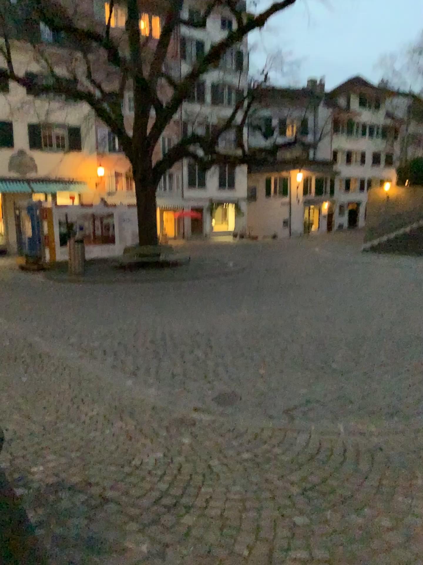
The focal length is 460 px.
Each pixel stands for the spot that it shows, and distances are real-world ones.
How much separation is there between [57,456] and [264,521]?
4.93 ft

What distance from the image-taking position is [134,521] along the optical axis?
7.78 feet

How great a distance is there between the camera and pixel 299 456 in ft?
10.6

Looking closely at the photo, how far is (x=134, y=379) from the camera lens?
4977 mm

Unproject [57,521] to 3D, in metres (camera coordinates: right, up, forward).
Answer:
(-0.77, -1.22, 2.33)

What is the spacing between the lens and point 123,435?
3.58 metres

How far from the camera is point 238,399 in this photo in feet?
14.4

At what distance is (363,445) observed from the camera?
339 centimetres

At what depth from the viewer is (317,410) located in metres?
4.09

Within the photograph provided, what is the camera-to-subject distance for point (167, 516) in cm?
243

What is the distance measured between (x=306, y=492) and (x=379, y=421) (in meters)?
1.36

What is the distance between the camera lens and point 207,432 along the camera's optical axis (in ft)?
12.0

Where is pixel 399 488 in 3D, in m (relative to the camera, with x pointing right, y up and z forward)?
(1.13, -1.27, 2.80)

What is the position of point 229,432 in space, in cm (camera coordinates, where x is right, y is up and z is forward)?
(15, -123, 366)
